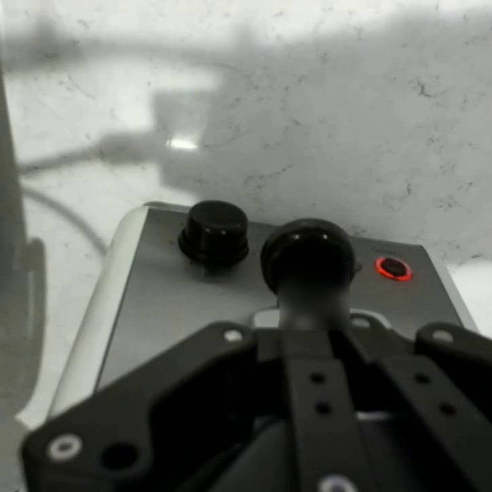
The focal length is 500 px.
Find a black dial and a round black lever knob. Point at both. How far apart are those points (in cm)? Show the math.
Black dial: at (216, 229), depth: about 19.3 cm
Round black lever knob: at (309, 240), depth: about 16.3 cm
Difference across the image: about 3.0 cm
Depth difference = 19.3 - 16.3 = 3.0 cm
Straight-line distance = sqrt(difference across the image^2 + depth difference^2) = sqrt(3.0^2 + 3.0^2) = 4.2 cm
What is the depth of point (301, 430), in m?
0.081
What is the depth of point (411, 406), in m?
0.089
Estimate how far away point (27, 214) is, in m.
0.259
